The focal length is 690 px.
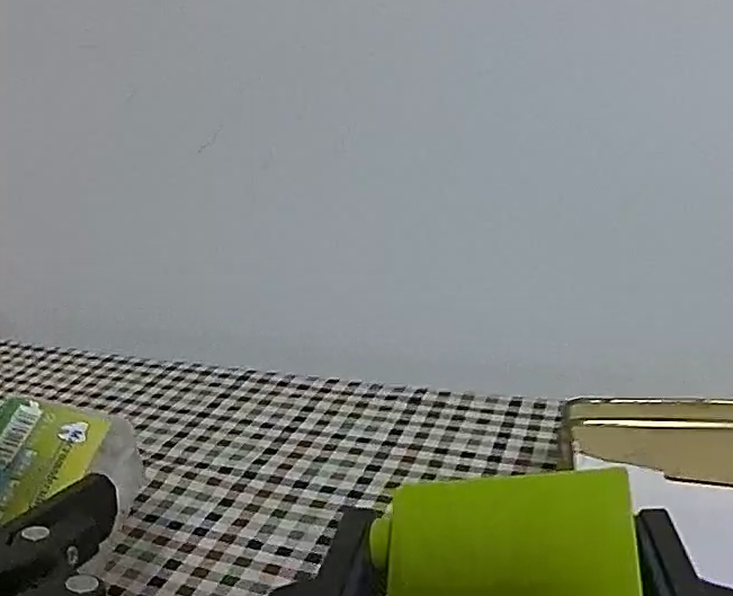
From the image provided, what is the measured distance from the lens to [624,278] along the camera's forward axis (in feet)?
1.197

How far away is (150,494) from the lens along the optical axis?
1.013ft

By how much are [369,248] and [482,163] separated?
0.272ft

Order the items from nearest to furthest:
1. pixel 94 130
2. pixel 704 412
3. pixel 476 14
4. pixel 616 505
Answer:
pixel 616 505 → pixel 704 412 → pixel 476 14 → pixel 94 130

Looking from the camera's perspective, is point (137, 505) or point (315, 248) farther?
point (315, 248)

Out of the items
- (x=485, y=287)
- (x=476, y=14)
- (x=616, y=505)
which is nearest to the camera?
(x=616, y=505)

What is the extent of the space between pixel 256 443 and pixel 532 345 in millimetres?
166

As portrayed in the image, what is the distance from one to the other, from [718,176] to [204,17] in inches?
12.43

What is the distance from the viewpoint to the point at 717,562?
0.765 feet

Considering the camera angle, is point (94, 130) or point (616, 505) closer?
point (616, 505)

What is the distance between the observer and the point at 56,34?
437 mm

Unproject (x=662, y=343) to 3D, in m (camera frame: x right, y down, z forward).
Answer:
(0.168, 0.025, 0.369)

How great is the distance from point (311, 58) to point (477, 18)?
98 millimetres

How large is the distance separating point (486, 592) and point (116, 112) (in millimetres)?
430

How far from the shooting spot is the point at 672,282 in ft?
1.170

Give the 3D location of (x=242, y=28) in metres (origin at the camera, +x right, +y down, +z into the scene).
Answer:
(-0.079, -0.161, 0.393)

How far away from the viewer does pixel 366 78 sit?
377 millimetres

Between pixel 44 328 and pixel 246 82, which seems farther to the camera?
pixel 44 328

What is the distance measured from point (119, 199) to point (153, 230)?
0.035 meters

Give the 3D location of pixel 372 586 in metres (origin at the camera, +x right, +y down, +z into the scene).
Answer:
(0.000, 0.044, 0.099)

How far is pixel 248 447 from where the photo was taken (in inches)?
13.75

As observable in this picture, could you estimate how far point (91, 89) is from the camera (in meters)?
0.440

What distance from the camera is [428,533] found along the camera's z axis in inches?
3.81
